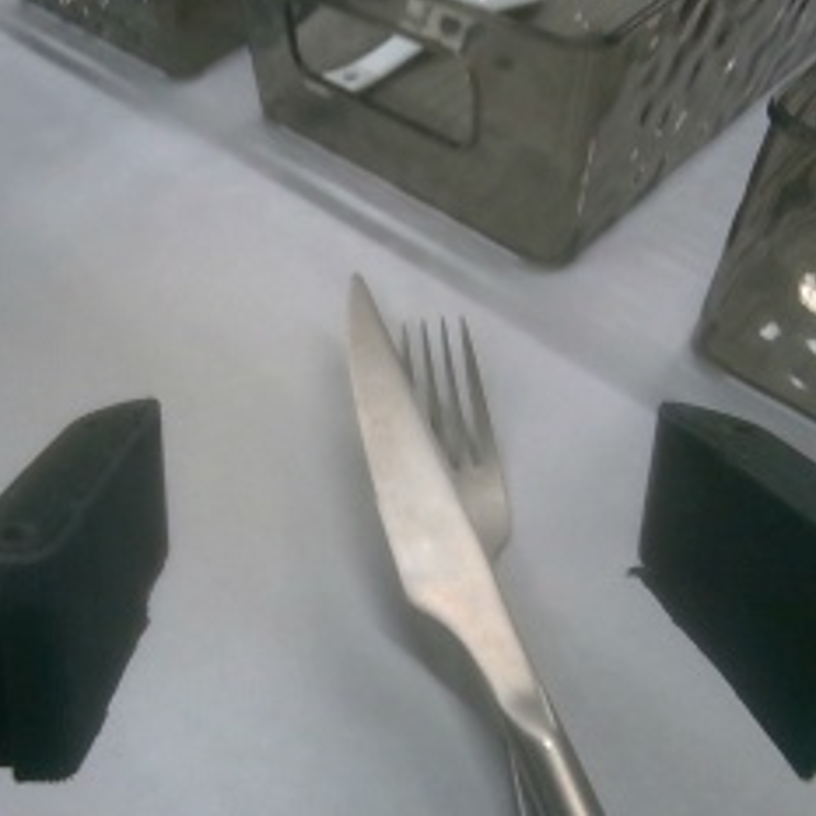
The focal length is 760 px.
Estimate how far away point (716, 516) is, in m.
0.085
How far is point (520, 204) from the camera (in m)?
0.235
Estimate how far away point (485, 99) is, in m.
0.217
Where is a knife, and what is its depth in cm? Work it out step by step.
Location: (453, 593)
Edges: (400, 581), (477, 546)
Span in the image = √((477 - 400)² + (581 - 546)²) = 85 px
Real span ≈ 1.9 cm
Depth = focal length × real span / span in the image = 760 × 1.9 / 85 = 17.0 cm
